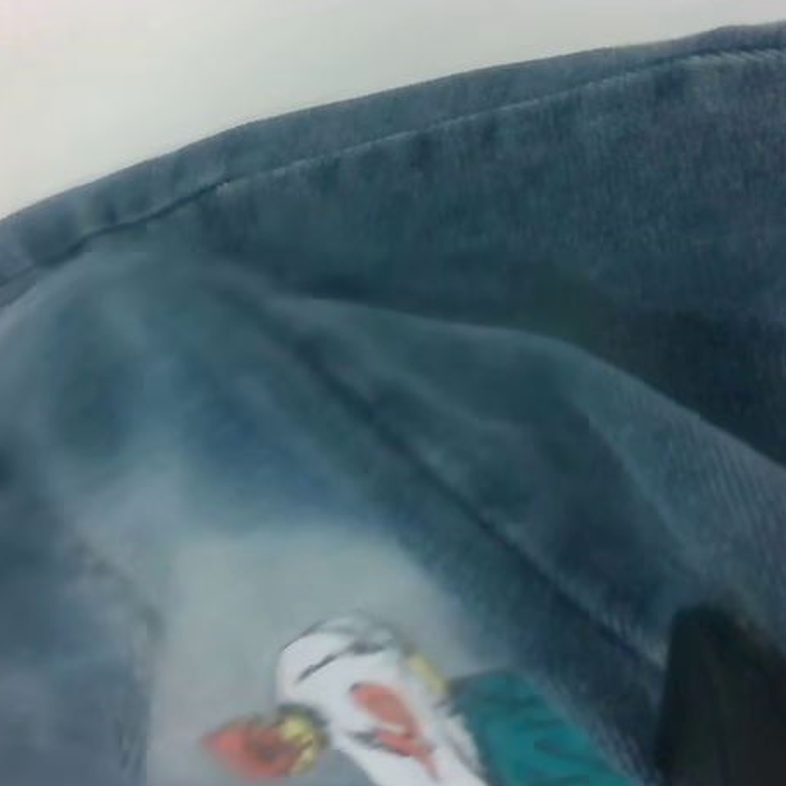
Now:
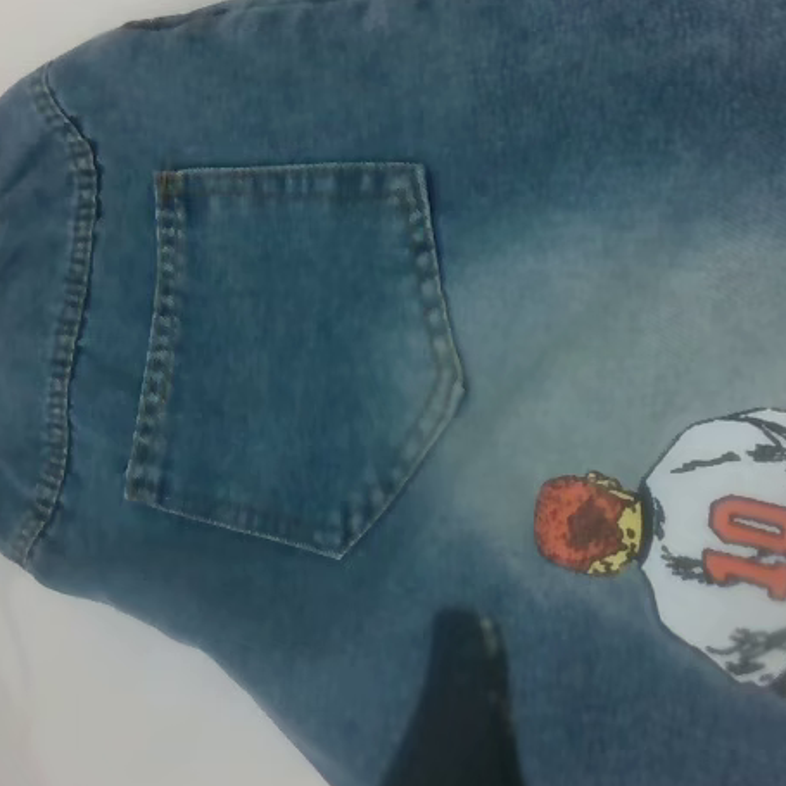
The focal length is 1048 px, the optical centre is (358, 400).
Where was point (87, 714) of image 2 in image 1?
out of view
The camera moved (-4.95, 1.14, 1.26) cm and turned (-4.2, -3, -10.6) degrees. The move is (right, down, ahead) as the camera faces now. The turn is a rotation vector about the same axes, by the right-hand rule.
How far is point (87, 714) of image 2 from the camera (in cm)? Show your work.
In image 1: out of view, so can't triangulate
Depth by eye ~ 40.7 cm
